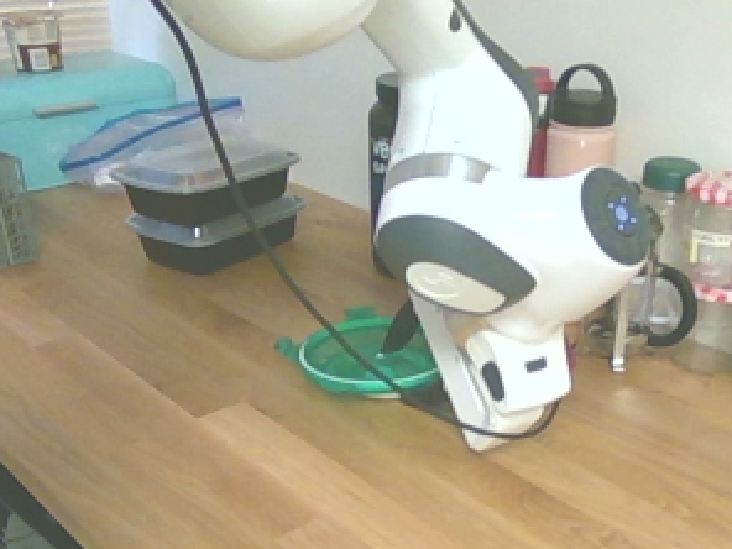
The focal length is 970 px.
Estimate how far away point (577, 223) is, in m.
0.611
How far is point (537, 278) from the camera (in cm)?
64.4
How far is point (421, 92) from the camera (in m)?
0.652
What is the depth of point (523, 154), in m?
0.661
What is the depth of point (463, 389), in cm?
80.2
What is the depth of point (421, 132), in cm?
63.8
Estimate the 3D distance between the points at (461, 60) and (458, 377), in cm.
26.3
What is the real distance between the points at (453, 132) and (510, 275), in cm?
10.0
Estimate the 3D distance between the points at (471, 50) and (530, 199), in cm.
10.8
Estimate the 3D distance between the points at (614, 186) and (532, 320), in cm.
11.4
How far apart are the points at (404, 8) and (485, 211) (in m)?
0.130
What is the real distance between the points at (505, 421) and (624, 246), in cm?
19.2
